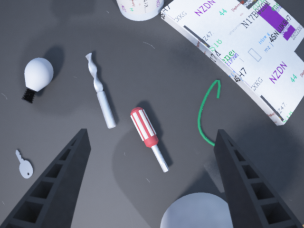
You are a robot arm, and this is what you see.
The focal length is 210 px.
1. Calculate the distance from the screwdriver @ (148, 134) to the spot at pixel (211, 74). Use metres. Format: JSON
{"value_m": 0.103}
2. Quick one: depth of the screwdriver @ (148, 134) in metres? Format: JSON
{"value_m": 0.215}
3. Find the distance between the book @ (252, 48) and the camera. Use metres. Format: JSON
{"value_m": 0.218}
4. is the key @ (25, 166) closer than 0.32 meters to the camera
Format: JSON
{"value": true}
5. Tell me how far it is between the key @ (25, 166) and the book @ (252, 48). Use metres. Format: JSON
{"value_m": 0.326}
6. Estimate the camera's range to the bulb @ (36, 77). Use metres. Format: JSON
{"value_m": 0.216}
